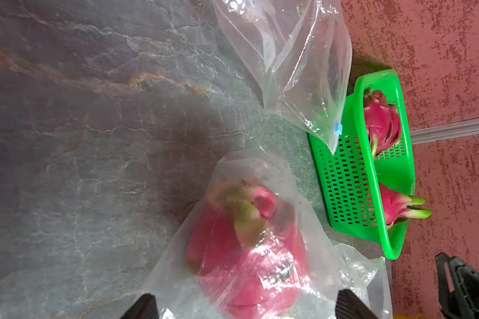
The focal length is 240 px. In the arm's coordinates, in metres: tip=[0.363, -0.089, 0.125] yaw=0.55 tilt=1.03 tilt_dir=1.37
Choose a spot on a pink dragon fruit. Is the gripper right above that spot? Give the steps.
Pink dragon fruit: pixel (246, 254)
Going straight down, the gripper lands at: (126, 268)
Offset right in the image ≈ 0.035 m
Offset up in the image ≈ 0.011 m
Image right, in the arm's axes = (cos(yaw), sin(yaw)) = (cos(0.55), sin(0.55)) = (0.853, 0.523)
Image up, in the arm's axes = (-sin(yaw), cos(yaw)) = (-0.523, 0.853)
Move = offset right * image right + offset up * image up = 0.035 * (0.853, 0.523) + 0.011 * (-0.523, 0.853) = (0.024, 0.028) m
Goal = tip + move = (0.363, -0.089) + (0.024, 0.028) = (0.387, -0.061) m
Length of the move = sqrt(0.024^2 + 0.028^2) = 0.037 m
Lined up (within 0.02 m)? 0.037 >= 0.02, so no
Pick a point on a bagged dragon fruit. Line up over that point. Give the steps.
Bagged dragon fruit: pixel (248, 277)
Going straight down, the gripper lands at: (126, 268)
Offset right in the image ≈ 0.041 m
Offset up in the image ≈ -0.003 m
Image right, in the arm's axes = (cos(yaw), sin(yaw)) = (cos(0.55), sin(0.55)) = (0.853, 0.523)
Image up, in the arm's axes = (-sin(yaw), cos(yaw)) = (-0.523, 0.853)
Move = offset right * image right + offset up * image up = 0.041 * (0.853, 0.523) + (-0.003) * (-0.523, 0.853) = (0.037, 0.019) m
Goal = tip + move = (0.363, -0.089) + (0.037, 0.019) = (0.400, -0.070) m
Length of the move = sqrt(0.037^2 + 0.019^2) = 0.042 m
Lined up before the move (within 0.02 m)? 0.042 >= 0.02, so no
